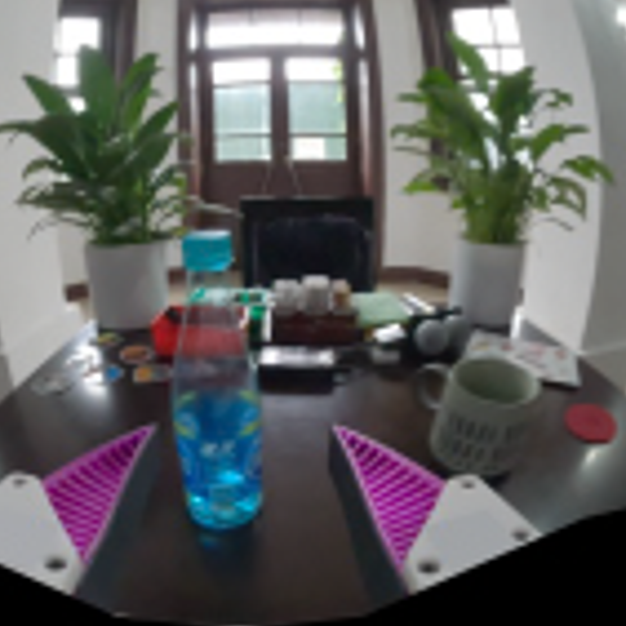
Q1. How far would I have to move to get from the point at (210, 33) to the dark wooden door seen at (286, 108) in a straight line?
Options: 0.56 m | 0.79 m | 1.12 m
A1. 1.12 m

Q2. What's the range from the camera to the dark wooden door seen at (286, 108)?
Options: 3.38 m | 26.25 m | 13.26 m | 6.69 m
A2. 3.38 m

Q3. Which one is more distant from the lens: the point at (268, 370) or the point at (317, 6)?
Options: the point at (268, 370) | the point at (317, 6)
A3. the point at (317, 6)

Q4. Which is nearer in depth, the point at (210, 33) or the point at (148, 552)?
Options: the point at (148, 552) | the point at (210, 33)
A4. the point at (148, 552)

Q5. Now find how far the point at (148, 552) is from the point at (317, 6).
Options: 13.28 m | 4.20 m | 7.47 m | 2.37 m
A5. 4.20 m

